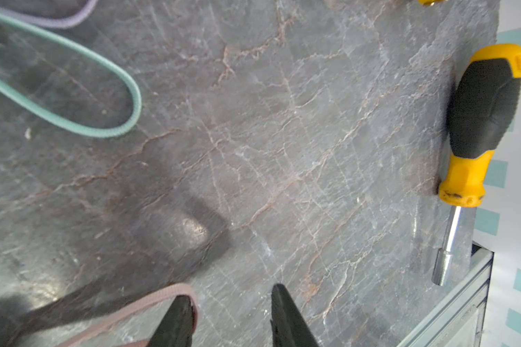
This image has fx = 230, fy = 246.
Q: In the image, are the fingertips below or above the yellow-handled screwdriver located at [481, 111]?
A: below
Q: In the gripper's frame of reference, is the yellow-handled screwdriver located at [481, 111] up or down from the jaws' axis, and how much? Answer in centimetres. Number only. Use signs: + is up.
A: +5.7
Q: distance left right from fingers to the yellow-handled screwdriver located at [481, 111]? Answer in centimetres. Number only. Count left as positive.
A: -16.4
